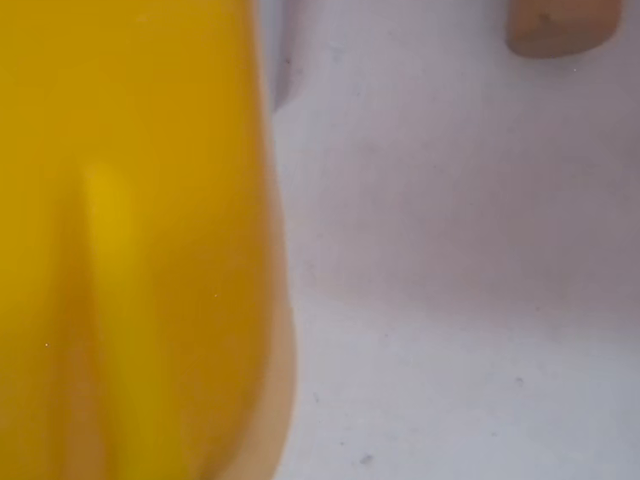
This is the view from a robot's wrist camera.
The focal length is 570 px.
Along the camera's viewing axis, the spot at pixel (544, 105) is 19.7 centimetres out.
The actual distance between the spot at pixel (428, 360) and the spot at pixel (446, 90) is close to 7.4 centimetres.
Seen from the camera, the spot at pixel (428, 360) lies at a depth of 19.1 centimetres.
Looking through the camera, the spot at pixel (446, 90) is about 19.8 centimetres away.
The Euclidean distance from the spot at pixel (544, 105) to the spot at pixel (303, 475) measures 12.1 centimetres.
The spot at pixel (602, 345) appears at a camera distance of 18.9 centimetres.
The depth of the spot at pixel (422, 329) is 19.1 centimetres.
